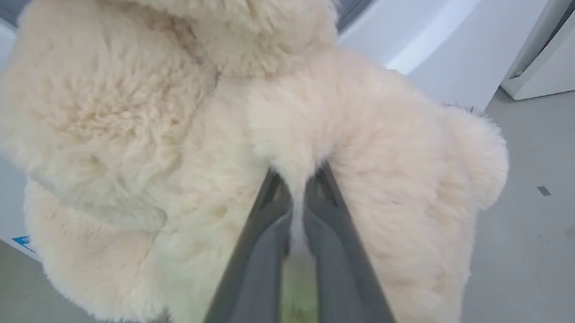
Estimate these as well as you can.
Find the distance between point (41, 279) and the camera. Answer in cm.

50.8 cm.

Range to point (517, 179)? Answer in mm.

579 mm.

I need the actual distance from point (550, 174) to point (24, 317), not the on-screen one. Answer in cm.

89.4 cm.

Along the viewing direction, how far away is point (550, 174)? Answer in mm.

583 mm.

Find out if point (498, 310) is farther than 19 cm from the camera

Yes.

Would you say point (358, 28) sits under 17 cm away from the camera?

No.

